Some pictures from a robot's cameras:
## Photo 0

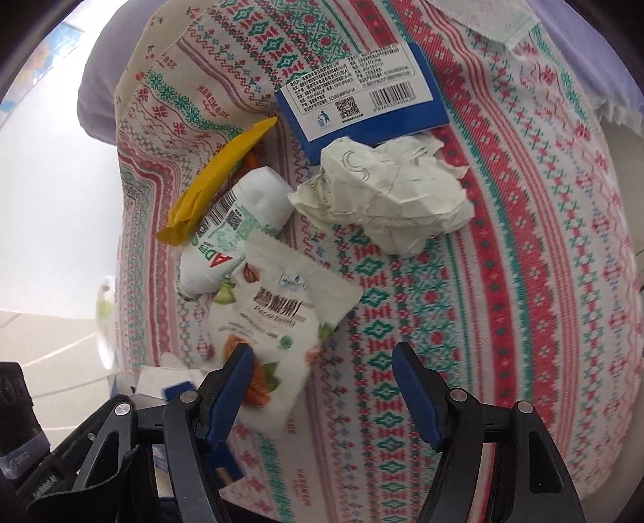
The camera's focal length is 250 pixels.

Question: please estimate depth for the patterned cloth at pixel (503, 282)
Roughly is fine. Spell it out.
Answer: Eleven centimetres.

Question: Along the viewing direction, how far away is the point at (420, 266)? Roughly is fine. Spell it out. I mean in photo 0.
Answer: Thirteen centimetres.

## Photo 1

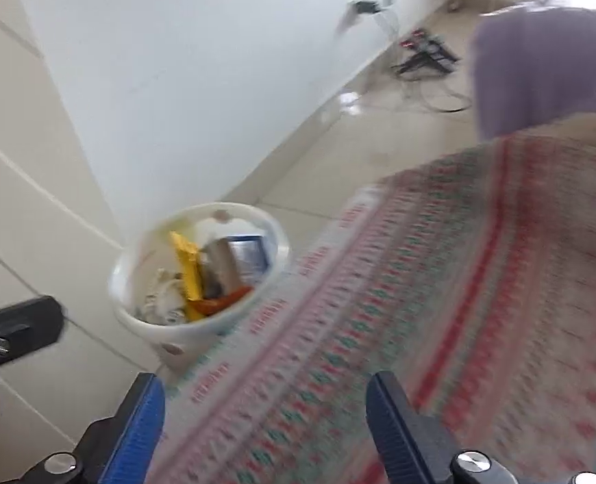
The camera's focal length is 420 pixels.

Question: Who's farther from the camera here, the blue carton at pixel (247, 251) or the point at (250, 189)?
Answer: The point at (250, 189).

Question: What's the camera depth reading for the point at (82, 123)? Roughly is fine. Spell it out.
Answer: Forty-nine centimetres.

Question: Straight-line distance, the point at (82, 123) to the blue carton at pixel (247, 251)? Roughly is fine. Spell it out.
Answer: Thirty-three centimetres.

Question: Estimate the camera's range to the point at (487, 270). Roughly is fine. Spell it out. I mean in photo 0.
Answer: Eleven centimetres.

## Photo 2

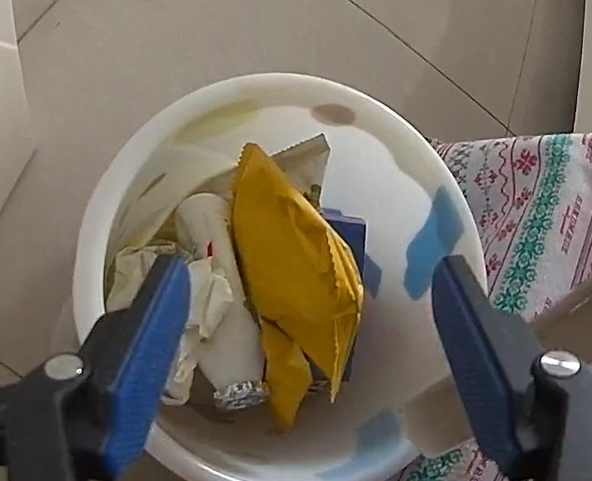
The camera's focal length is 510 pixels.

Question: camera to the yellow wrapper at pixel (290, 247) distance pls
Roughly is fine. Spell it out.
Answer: Twenty centimetres.

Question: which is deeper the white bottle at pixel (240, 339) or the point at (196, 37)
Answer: The point at (196, 37).

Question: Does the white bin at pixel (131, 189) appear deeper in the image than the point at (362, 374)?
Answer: No.

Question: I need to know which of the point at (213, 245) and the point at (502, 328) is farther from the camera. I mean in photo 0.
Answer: The point at (213, 245).

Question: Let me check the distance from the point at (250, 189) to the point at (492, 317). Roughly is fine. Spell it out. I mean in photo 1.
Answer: Sixty-four centimetres.

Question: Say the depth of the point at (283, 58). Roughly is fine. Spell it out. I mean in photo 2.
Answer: Fifty-five centimetres.

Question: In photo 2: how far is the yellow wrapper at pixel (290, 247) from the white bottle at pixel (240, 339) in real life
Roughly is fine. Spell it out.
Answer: Five centimetres.

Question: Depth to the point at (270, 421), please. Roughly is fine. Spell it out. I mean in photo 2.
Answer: Twenty-three centimetres.

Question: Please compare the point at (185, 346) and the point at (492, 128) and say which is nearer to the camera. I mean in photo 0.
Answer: The point at (492, 128).

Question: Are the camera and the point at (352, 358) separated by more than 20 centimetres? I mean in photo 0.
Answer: No.

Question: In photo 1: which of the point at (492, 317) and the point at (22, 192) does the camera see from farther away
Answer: The point at (22, 192).

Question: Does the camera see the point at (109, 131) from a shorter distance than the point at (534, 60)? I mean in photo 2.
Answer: Yes.

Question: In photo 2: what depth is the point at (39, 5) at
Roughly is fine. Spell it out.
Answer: Forty-two centimetres.

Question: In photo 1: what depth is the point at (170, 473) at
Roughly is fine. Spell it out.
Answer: Twenty centimetres.

